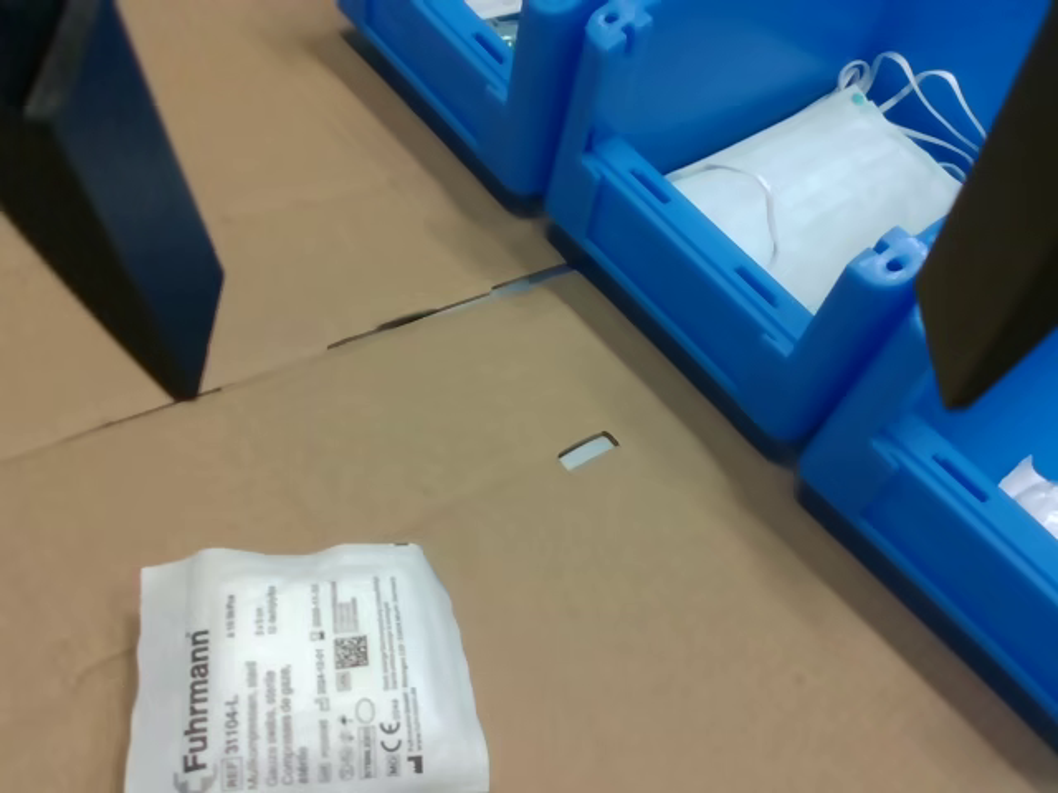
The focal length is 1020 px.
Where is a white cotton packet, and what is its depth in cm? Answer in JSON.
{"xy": [309, 676], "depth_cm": 25.7}
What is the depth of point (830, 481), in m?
0.37
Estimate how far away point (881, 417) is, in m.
0.34
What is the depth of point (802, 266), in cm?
44.3
